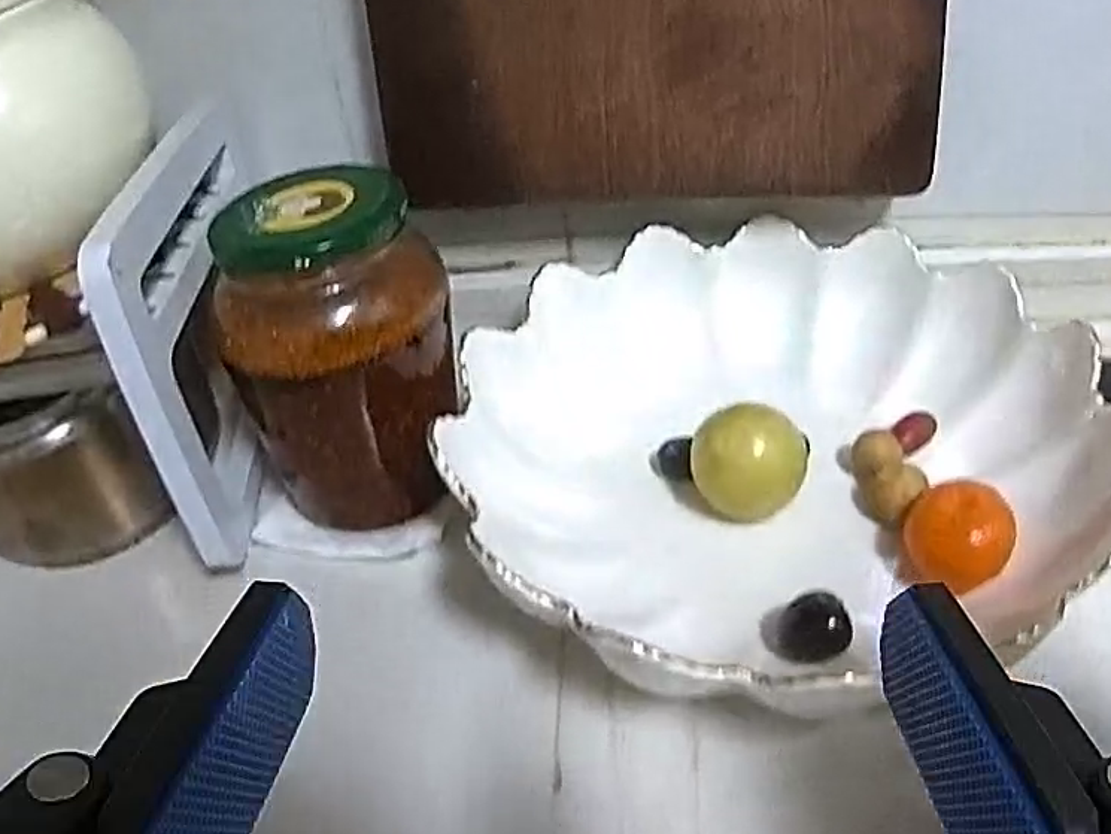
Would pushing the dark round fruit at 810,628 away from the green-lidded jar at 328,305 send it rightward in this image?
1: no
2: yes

2

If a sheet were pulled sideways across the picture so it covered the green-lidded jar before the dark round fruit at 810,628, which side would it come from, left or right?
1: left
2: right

1

